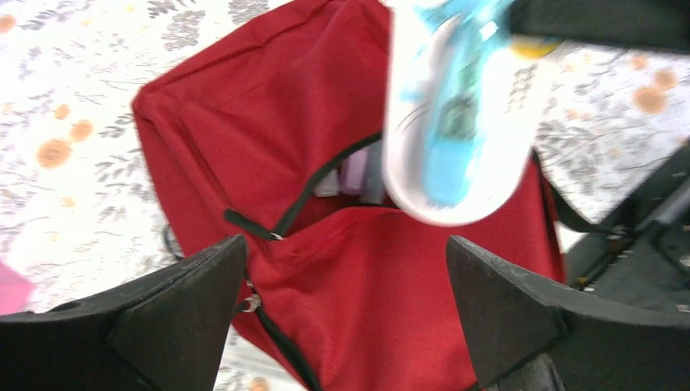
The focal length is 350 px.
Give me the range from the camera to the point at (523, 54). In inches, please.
6.2 in

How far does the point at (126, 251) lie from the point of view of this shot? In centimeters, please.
38.2 cm

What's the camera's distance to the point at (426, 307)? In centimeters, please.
29.6 cm

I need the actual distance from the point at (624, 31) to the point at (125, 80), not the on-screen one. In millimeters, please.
501 mm

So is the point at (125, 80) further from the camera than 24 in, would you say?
Nope

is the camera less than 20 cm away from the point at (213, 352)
Yep

